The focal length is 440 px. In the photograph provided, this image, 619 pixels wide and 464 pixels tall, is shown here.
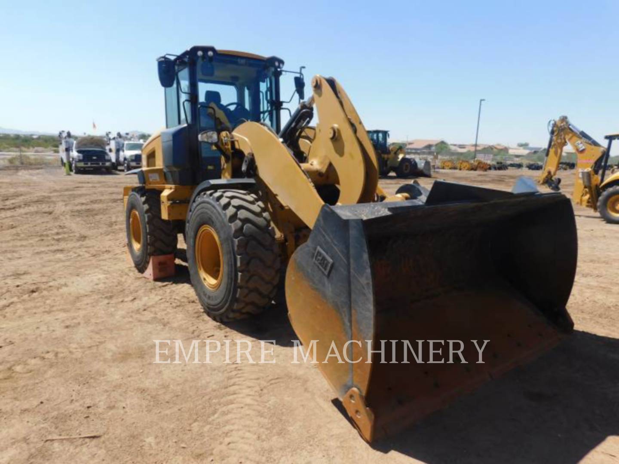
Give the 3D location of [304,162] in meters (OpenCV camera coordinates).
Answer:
(-0.05, -0.70, 4.46)

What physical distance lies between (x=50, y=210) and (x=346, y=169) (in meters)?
10.2

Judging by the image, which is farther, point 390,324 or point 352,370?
point 390,324

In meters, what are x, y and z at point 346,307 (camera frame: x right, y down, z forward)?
(0.20, 0.41, 2.40)

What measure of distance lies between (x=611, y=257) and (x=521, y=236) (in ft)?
13.9

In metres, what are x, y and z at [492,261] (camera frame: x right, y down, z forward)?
(1.59, 0.26, 3.84)

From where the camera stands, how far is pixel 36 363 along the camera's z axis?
3.36 m

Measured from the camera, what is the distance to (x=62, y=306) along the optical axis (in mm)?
4539

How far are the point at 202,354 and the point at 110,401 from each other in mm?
794

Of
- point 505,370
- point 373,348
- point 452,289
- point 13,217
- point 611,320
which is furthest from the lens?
point 13,217

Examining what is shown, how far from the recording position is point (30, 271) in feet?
19.2

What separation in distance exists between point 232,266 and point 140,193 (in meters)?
2.69

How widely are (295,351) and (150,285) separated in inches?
99.9

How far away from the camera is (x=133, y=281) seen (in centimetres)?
545

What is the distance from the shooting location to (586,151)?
12242 millimetres

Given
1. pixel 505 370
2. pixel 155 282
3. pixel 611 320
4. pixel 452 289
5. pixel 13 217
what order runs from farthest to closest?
pixel 13 217
pixel 155 282
pixel 611 320
pixel 452 289
pixel 505 370

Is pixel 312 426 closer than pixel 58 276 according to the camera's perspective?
Yes

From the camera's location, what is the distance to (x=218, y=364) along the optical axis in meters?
3.35

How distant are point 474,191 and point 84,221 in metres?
9.50

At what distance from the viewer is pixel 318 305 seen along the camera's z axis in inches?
103

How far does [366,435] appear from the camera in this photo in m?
2.30

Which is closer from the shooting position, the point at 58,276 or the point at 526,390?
the point at 526,390

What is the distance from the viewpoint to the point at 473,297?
3.53 metres
